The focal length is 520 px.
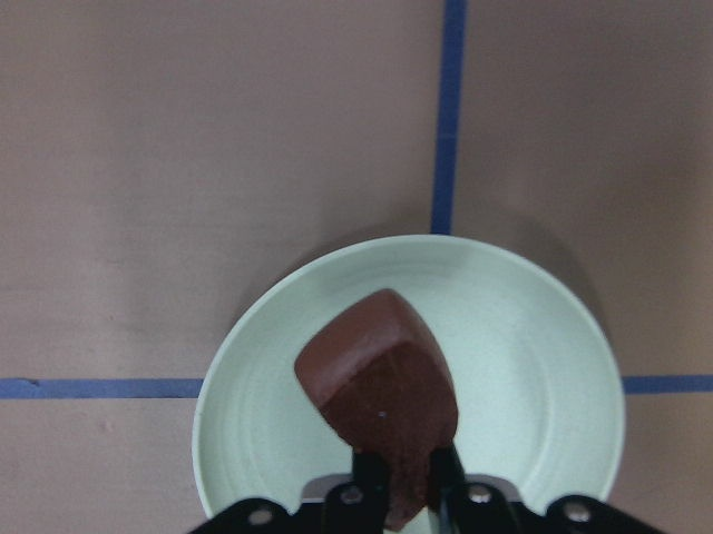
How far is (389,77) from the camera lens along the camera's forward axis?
0.245 metres

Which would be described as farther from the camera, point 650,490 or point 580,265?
point 650,490

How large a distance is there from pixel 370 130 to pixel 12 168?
170mm

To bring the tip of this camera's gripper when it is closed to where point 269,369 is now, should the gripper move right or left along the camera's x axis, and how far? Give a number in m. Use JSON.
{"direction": "left", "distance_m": 0.058}

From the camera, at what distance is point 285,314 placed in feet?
0.822

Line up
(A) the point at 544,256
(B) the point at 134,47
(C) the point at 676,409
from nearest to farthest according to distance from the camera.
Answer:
(B) the point at 134,47 → (A) the point at 544,256 → (C) the point at 676,409

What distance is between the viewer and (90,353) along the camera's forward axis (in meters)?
0.261

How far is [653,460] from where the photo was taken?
0.958 ft

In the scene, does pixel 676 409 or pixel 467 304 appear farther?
pixel 676 409

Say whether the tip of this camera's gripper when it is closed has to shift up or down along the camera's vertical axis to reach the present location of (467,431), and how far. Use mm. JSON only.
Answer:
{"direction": "down", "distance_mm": 31}

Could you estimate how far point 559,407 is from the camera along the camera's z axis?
26.3cm

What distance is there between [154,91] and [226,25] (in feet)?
0.150

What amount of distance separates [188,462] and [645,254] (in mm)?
265

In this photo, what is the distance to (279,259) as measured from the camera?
0.258 m

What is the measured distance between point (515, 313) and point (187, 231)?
0.545ft

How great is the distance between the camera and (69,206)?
0.811 feet

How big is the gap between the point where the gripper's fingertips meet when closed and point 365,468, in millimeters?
35

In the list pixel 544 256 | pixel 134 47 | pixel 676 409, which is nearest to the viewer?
pixel 134 47

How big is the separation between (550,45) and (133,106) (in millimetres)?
200

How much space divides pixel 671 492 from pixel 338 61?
302 mm

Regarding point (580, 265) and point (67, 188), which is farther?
point (580, 265)

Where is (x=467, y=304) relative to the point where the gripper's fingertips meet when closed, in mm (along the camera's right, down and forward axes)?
(42, -39, 101)

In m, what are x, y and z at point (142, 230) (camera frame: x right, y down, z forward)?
(-0.107, -0.017, 0.251)

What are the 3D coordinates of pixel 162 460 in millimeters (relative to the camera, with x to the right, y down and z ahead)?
(-106, 103, 274)

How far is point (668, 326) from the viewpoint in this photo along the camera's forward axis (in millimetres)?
278

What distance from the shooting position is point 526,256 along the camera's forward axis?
26.6 cm

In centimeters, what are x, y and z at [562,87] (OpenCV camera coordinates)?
(9.8, -8.7, 25.1)
